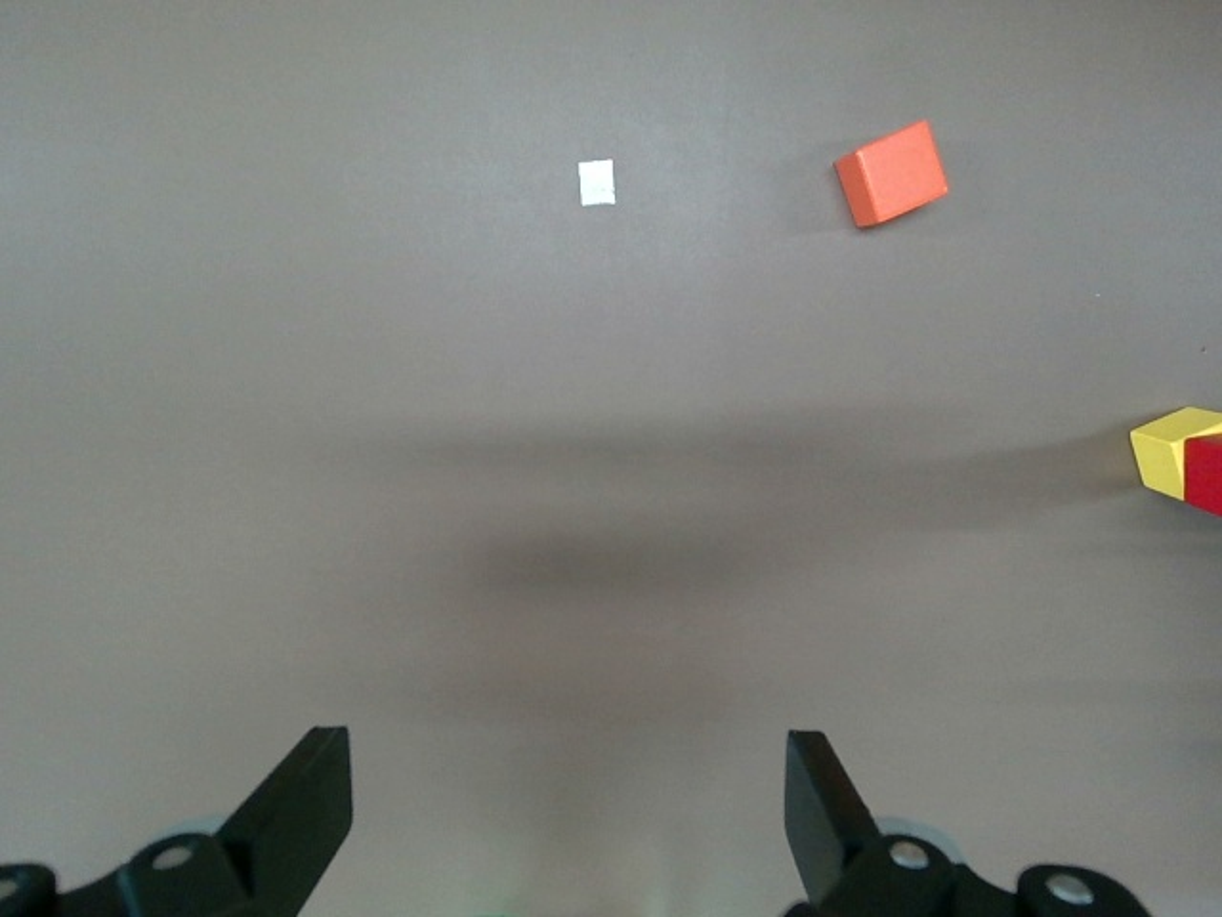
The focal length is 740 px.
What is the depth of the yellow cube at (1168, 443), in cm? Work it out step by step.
Actual span ≈ 6.5 cm
Edge pixels: (1145, 485), (1190, 407)
Span in pixels = √((1190 - 1145)² + (485 - 407)²) = 90 px
Depth = focal length · actual span / span in pixels = 740 · 6.5 / 90 = 53.4 cm
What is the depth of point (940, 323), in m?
0.547
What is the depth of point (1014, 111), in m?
0.511
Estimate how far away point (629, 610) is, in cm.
60.2
